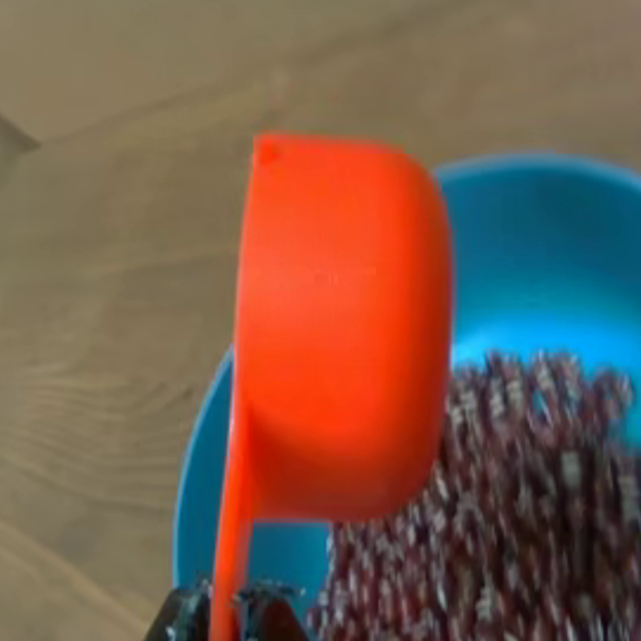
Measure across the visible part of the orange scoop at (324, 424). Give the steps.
Physical size ≈ 2.8 cm
Edges: (233, 417), (438, 433)
Size in pixels = √((438 - 233)² + (433 - 417)²) = 206 px
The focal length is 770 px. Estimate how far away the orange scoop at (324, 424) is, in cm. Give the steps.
Distance from the camera = focal length · physical size / size in pixels = 770 · 2.8 / 206 = 10.5 cm
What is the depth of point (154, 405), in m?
0.47
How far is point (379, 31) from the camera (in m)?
0.49
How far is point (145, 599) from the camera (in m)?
0.40
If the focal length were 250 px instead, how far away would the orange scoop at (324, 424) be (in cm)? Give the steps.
Distance from the camera = focal length · physical size / size in pixels = 250 · 2.8 / 206 = 3.4 cm
